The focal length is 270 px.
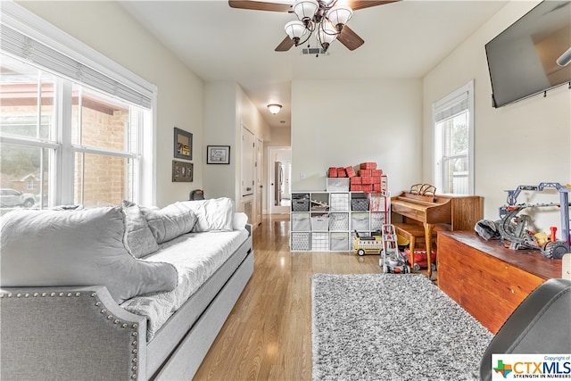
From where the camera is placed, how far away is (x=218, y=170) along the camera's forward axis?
183 inches

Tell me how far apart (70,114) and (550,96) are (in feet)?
12.5

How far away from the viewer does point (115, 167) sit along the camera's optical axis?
109 inches

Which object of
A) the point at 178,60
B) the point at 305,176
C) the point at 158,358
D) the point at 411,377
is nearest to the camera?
the point at 158,358

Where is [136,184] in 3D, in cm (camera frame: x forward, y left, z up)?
(307, 171, 7)

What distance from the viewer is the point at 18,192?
5.97 feet

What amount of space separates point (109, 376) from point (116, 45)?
8.95 feet

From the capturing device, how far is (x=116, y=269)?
114 cm

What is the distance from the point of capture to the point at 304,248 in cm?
434

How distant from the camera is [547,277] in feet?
4.97

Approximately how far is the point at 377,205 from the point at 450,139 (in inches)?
53.7

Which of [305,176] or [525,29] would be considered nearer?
[525,29]

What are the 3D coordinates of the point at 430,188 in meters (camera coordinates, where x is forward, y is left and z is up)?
(4.03, -2.17, 0.03)

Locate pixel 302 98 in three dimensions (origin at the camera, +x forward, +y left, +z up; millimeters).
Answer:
(4484, -291, 1535)

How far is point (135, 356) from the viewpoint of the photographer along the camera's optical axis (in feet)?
3.34

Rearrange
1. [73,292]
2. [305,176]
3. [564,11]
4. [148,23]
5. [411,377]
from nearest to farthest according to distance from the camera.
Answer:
[73,292]
[411,377]
[564,11]
[148,23]
[305,176]

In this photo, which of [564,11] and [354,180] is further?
[354,180]

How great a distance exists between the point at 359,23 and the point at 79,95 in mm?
2759

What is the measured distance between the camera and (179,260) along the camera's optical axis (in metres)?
1.89

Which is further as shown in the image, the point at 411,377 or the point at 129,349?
the point at 411,377

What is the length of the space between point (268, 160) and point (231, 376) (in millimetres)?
7134

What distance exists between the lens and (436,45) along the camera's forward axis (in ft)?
11.0

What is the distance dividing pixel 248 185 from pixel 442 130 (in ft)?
11.9
